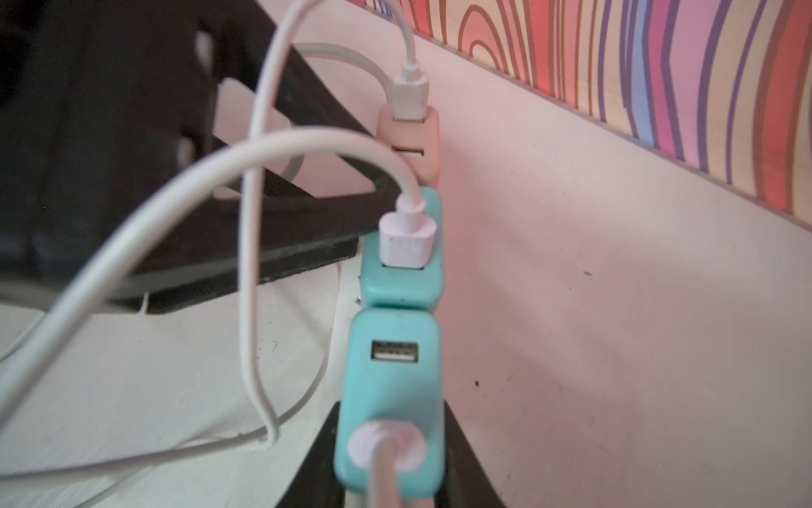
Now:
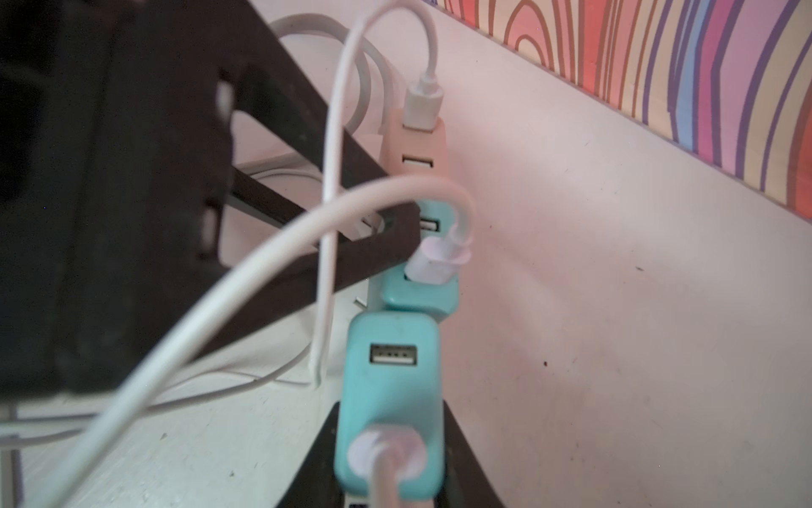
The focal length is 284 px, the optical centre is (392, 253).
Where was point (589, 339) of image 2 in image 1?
[524, 354]
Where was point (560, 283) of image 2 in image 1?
[497, 294]
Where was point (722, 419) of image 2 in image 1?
[671, 439]
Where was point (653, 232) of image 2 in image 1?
[602, 234]
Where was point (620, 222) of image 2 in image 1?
[566, 225]
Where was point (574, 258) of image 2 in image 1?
[513, 265]
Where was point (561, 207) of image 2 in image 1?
[503, 213]
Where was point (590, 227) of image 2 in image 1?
[533, 232]
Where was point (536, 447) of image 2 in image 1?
hidden
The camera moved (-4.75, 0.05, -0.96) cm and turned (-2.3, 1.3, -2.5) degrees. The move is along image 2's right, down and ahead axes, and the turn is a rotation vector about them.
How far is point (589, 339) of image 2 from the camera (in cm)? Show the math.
Match in image 1: (524, 354)
Lens distortion: small
With the camera's turn undone = (524, 354) rotated by (2.3, -1.3, 2.5) degrees = (510, 346)
Disparity in x = 510 − 589 = -79 px
Pixels from centre = 510 − 392 = 118 px
Depth = (focal length × move right − pixels from centre × move ahead) / disparity = (284 × (-4.75) − 118 × (-0.96)) / (-79) = (-1349 − (-113.28)) / (-79) = -1235.72 / (-79) = 15.6 cm
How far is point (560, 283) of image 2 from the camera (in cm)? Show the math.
Match in image 1: (497, 294)
Lens distortion: small
With the camera's turn undone = (497, 294) rotated by (2.3, -1.3, 2.5) degrees = (488, 286)
Disparity in x = 488 − 560 = -72 px
Pixels from centre = 488 − 392 = 96 px
Depth = (focal length × move right − pixels from centre × move ahead) / disparity = (284 × (-4.75) − 96 × (-0.96)) / (-72) = (-1349 − (-92.16)) / (-72) = -1256.84 / (-72) = 17.5 cm
